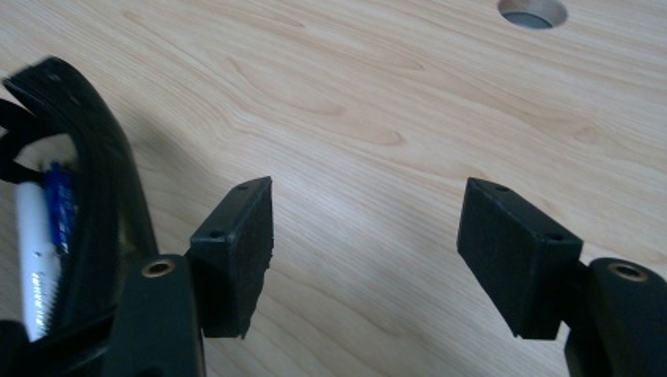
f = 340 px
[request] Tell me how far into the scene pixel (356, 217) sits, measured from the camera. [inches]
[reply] Approximately 6.9 inches
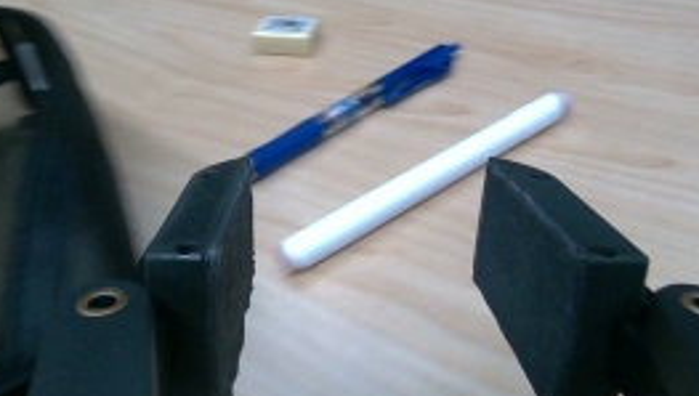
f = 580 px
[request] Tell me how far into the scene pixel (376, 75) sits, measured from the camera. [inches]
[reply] Approximately 11.6 inches
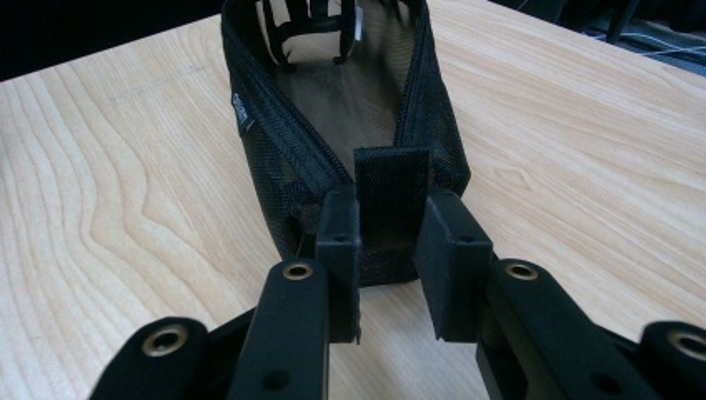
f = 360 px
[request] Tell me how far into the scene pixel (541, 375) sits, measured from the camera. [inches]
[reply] Approximately 2.0 inches
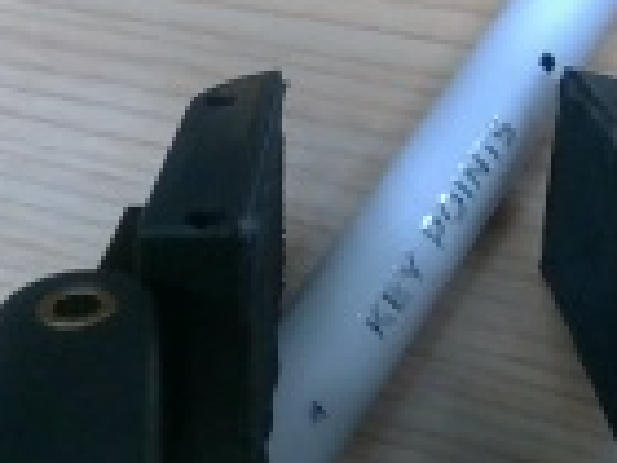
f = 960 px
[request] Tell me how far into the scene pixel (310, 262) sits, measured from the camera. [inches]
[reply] Approximately 4.4 inches
